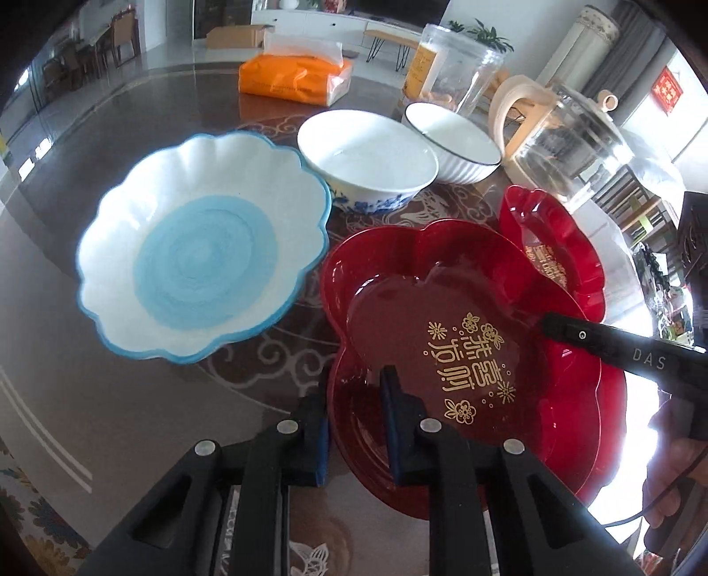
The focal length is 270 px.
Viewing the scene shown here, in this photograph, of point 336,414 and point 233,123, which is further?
point 233,123

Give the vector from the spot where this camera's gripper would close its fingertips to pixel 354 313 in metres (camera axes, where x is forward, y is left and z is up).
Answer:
(0.031, 0.002, 0.030)

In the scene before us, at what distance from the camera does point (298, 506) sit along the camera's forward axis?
13.1 cm

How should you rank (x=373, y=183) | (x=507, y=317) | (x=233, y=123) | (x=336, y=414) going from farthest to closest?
(x=233, y=123)
(x=373, y=183)
(x=507, y=317)
(x=336, y=414)

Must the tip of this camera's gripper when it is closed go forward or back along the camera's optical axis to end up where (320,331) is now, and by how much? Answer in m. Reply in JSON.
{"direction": "forward", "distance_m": 0.048}

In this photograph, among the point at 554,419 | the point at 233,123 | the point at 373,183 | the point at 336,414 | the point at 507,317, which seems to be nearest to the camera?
the point at 336,414

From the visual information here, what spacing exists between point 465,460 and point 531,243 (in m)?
0.29

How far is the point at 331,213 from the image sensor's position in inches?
8.64

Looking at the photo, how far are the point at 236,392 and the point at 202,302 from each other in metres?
0.06

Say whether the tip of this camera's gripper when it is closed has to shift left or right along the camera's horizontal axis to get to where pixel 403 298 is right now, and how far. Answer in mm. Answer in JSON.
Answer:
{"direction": "right", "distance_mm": 29}

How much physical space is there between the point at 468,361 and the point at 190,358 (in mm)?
152

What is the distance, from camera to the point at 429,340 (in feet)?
0.52

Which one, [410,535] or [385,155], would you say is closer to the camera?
[410,535]

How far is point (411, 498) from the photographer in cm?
8.9

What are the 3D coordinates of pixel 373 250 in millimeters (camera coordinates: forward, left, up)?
(160, -9, 33)

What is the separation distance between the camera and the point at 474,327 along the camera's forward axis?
169 mm

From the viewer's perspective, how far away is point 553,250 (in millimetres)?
273

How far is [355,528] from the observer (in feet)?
0.43

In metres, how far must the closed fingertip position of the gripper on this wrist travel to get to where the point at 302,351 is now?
0.05

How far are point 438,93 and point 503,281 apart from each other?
27.1 centimetres

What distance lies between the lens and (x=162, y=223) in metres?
0.17

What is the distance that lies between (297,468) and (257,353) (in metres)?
0.11

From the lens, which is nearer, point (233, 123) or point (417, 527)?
point (417, 527)

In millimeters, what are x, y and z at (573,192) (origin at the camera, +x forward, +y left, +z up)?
(281, -316, 165)

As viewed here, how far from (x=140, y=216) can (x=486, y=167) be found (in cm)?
30.1

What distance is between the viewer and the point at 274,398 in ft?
0.51

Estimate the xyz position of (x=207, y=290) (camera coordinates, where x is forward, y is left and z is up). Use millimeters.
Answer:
(162, 100, 9)
